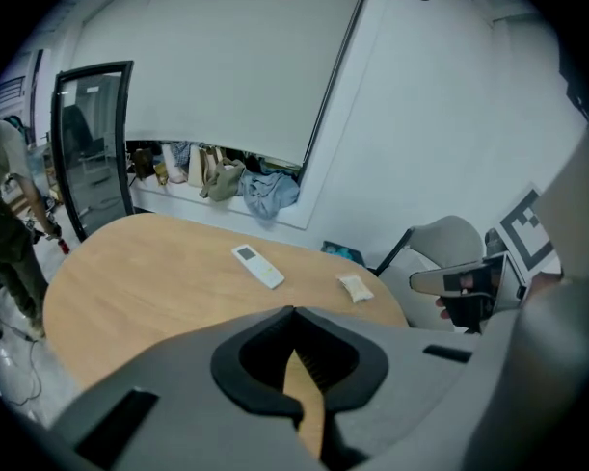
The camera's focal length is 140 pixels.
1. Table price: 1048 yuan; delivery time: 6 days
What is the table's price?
The table's price is 1048 yuan.
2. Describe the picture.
A gripper camera looks over a rounded wooden table holding a white remote and a small pale packet, with a cluttered window ledge, a black-framed mirror, a grey chair and a person at the left edge in the background.
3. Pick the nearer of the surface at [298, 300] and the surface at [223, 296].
the surface at [223, 296]
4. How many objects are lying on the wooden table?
Two objects.
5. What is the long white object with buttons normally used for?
It is normally used to control a device, such as an air conditioner, from a distance.
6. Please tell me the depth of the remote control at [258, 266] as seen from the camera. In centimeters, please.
~34 cm
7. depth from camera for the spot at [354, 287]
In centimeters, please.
~37 cm
